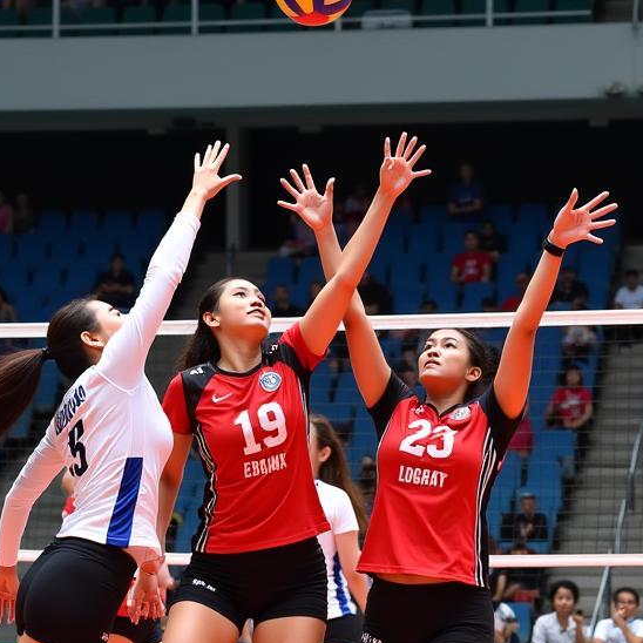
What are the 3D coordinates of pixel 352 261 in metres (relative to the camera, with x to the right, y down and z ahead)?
(0.10, -0.20, 6.26)

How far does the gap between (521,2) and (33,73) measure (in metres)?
5.75

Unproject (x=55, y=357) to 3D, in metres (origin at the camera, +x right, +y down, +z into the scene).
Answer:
(-0.93, 0.12, 6.44)

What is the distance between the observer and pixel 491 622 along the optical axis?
6.21m

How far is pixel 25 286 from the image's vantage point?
21914mm

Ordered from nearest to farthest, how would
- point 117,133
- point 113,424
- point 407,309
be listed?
point 113,424, point 407,309, point 117,133

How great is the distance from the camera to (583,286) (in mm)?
19857

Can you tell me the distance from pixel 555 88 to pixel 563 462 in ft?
19.6

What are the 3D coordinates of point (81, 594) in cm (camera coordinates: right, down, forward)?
(-76, 87, 582)

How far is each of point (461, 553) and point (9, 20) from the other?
17.8 meters

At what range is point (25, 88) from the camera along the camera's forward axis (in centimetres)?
2179

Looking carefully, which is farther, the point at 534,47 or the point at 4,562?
the point at 534,47

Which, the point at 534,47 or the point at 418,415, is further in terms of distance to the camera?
the point at 534,47

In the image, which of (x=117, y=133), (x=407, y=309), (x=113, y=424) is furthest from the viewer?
(x=117, y=133)

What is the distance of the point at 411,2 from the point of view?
21894 mm

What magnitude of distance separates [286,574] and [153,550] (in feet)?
1.47

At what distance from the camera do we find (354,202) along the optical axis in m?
23.1

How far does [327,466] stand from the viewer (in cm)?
925

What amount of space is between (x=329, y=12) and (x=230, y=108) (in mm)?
12913

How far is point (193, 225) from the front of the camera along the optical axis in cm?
625

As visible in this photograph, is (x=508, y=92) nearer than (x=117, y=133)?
Yes

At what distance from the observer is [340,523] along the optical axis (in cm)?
893

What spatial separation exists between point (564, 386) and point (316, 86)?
5664 mm
